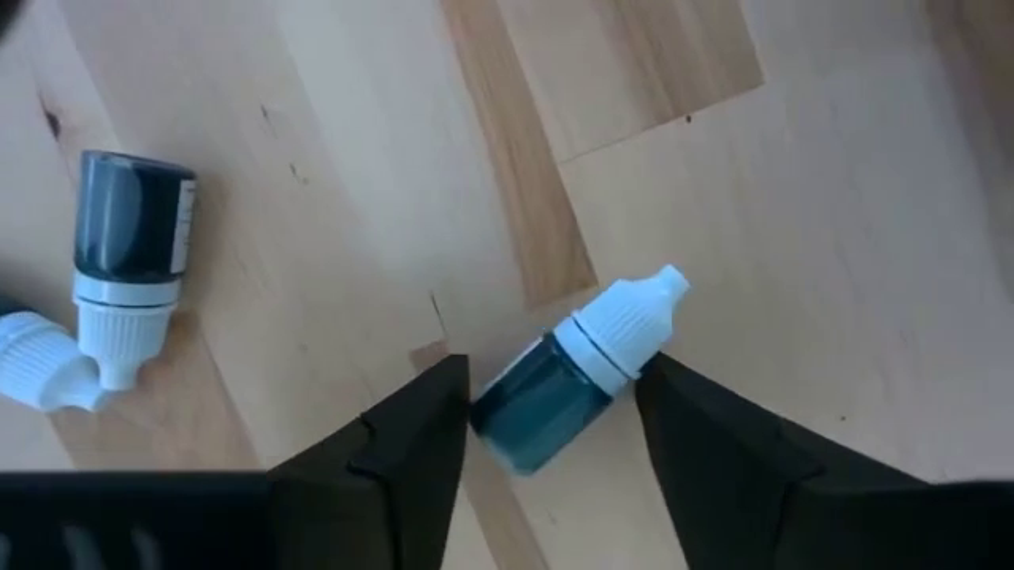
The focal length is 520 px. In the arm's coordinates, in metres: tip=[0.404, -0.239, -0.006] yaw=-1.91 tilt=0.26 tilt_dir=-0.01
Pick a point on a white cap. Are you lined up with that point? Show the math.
White cap: pixel (613, 333)
Going straight down, the gripper lands at: (557, 379)
Gap right in the image ≈ 0.009 m
Gap up in the image ≈ 0.013 m
Image right, in the arm's axes = (cos(yaw), sin(yaw)) = (cos(-1.91), sin(-1.91)) = (-0.333, -0.943)
Image up, in the arm's axes = (-sin(yaw), cos(yaw)) = (0.943, -0.333)
Move = gap right × image right + gap up × image up = 0.009 × (-0.333, -0.943) + 0.013 × (0.943, -0.333) = (0.009, -0.013) m
New position = tip + move = (0.404, -0.239) + (0.009, -0.013) = (0.413, -0.252) m
Length of the move = √(0.009² + (-0.013)²) = 0.016 m
Lined up (within 0.02 m)? 0.016 < 0.02, so yes
